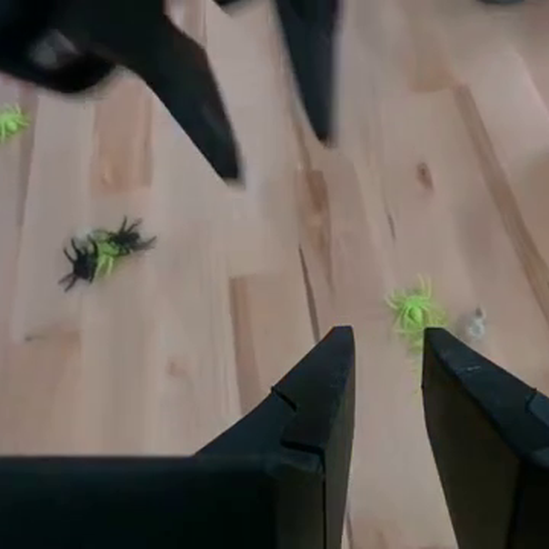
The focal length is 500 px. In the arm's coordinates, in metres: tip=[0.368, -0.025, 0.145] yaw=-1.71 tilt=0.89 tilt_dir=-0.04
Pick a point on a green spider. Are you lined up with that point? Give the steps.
Green spider: pixel (420, 313)
Going straight down, the gripper lands at: (409, 461)
Gap right in the image ≈ 0.010 m
Gap up in the image ≈ 0.074 m
Image right, in the arm's axes = (cos(yaw), sin(yaw)) = (cos(-1.71), sin(-1.71)) = (-0.139, -0.990)
Image up, in the arm's axes = (-sin(yaw), cos(yaw)) = (0.990, -0.139)
Move = gap right × image right + gap up × image up = 0.010 × (-0.139, -0.990) + 0.074 × (0.990, -0.139) = (0.072, -0.020) m
New position = tip + move = (0.368, -0.025) + (0.072, -0.020) = (0.440, -0.045) m
Length of the move = √(0.072² + (-0.020)²) = 0.075 m
Lined up (within 0.02 m)? 0.075 ≥ 0.02, so no
